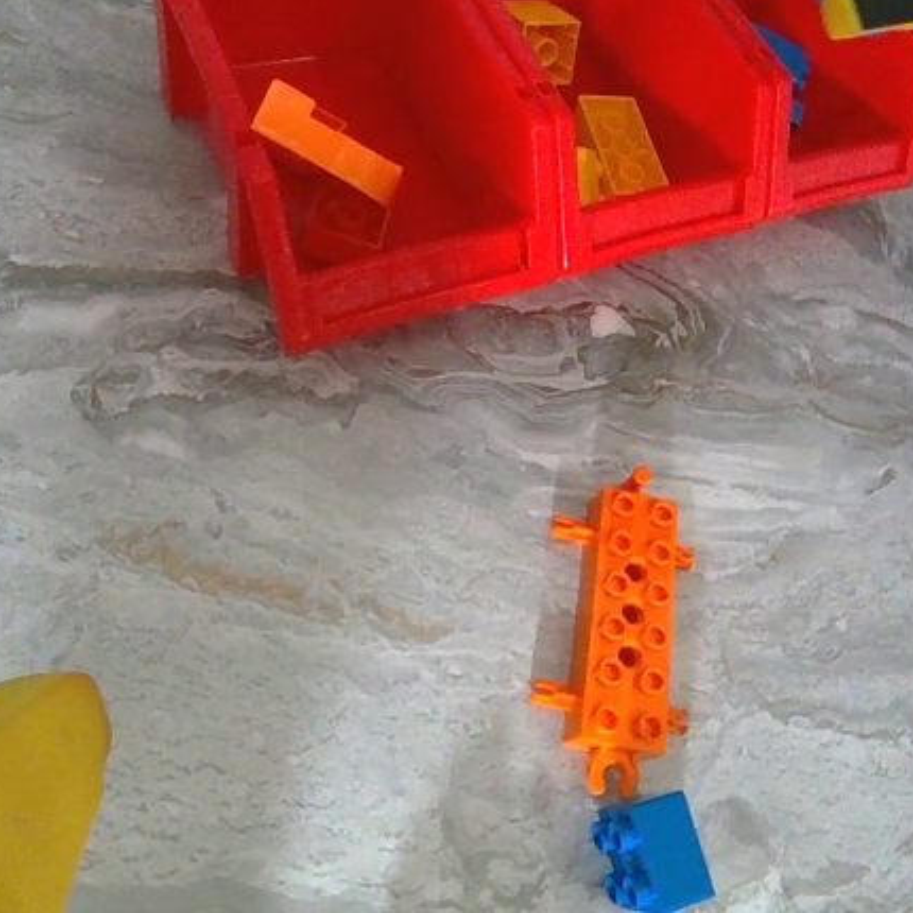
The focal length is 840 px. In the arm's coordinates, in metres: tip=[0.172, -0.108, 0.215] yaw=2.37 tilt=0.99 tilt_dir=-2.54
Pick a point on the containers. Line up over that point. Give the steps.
Containers: at (412, 287)
Going straight down, the gripper lands at: (336, 818)
Error right in the picture ≈ 0.006 m
Error up in the picture ≈ 0.184 m
Picture right, in the arm's axes = (cos(yaw), sin(yaw)) = (cos(2.37), sin(2.37)) = (-0.717, 0.697)
Picture up, in the arm's axes = (-sin(yaw), cos(yaw)) = (-0.697, -0.717)
Move = error right * picture right + error up * picture up = 0.006 * (-0.717, 0.697) + 0.184 * (-0.697, -0.717) = (-0.133, -0.128) m
New position = tip + move = (0.172, -0.108) + (-0.133, -0.128) = (0.039, -0.236) m
Length of the move = sqrt((-0.133)^2 + (-0.128)^2) = 0.185 m
Lined up already (within 0.02 m)? 0.185 >= 0.02, so no
